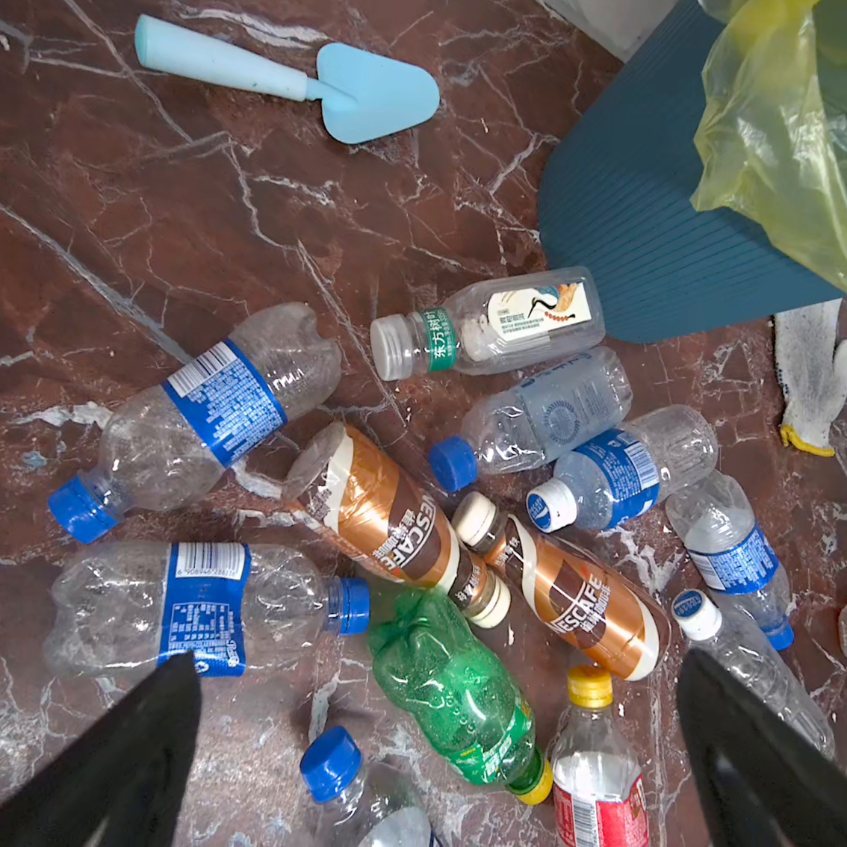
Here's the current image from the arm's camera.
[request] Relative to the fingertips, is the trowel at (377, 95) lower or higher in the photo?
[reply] higher
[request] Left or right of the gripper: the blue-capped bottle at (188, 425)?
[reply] left
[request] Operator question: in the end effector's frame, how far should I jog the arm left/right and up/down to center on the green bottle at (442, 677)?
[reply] 0.005 m to the right / 0.172 m down
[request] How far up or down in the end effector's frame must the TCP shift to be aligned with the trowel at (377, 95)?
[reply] 0.108 m up
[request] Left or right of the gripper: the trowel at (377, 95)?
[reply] left
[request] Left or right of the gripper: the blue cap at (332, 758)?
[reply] left
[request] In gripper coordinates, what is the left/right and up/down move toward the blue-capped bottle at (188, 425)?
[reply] 0.122 m to the left / 0.038 m down
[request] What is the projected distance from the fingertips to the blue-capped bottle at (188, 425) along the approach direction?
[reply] 0.161 m
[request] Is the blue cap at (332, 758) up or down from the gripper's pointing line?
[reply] down
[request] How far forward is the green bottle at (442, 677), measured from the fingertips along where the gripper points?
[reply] 0.127 m
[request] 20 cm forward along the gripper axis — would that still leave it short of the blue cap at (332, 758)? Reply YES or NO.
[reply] NO
